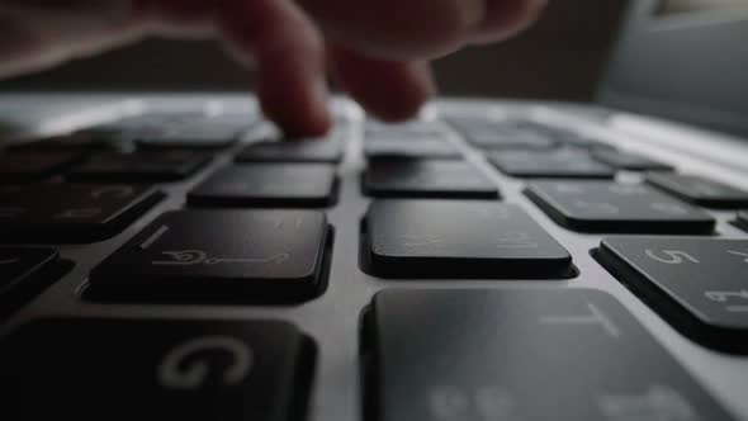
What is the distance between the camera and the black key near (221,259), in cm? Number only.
4.5
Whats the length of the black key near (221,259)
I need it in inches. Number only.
0.6
